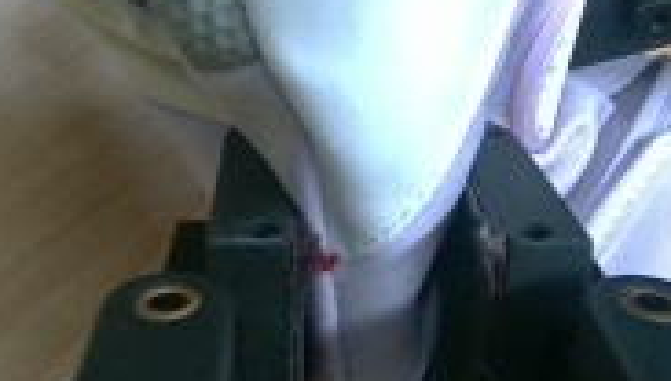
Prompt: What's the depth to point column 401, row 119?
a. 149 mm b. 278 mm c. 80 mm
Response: c.

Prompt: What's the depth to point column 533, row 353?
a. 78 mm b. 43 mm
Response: a.

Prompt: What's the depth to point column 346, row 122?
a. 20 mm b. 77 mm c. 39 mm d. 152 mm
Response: b.

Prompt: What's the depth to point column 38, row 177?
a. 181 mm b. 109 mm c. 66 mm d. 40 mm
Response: a.

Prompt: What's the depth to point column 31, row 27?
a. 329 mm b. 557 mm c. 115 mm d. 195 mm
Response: d.

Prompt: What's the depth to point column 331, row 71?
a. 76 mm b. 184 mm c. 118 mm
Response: a.

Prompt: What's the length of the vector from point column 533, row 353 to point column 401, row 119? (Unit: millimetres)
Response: 26 mm

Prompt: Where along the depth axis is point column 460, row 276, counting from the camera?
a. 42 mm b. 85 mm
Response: b.

